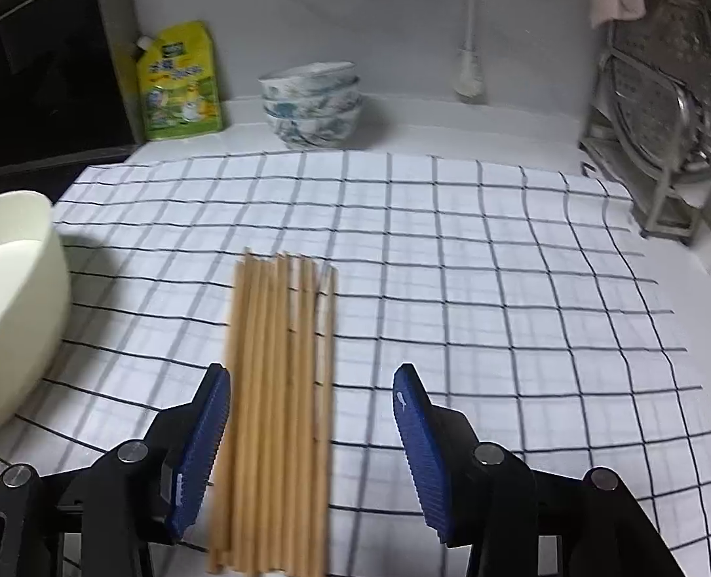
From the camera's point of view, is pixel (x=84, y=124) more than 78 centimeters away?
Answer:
Nope
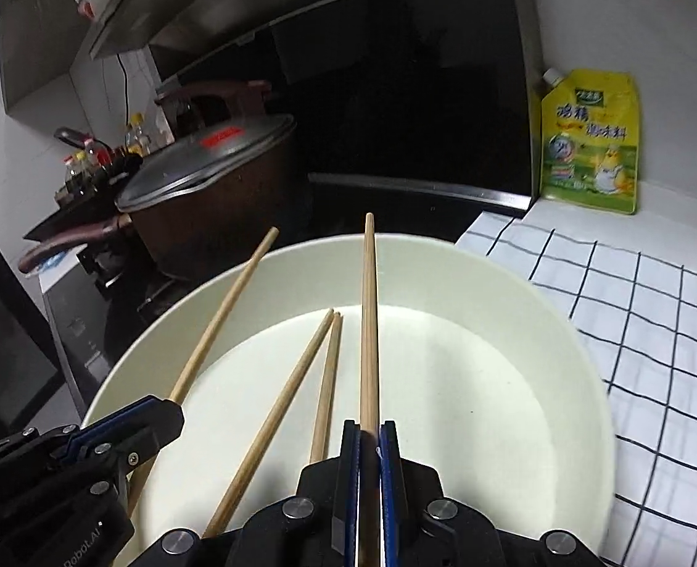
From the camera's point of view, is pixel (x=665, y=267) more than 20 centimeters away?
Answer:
Yep
